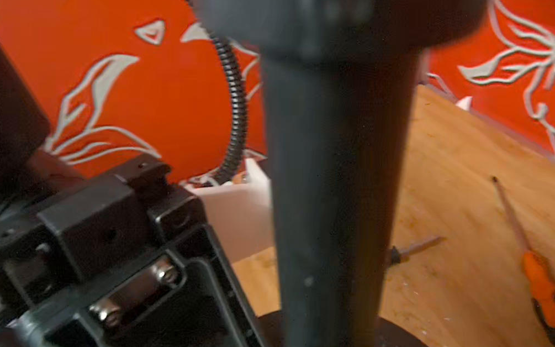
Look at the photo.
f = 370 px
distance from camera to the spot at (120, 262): 14 cm
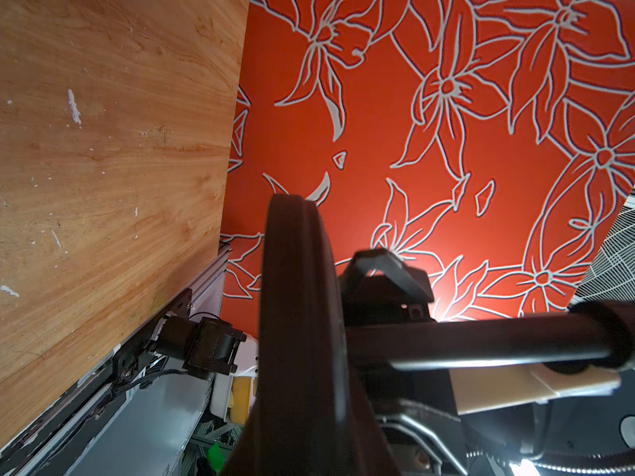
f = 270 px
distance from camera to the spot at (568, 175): 64 cm
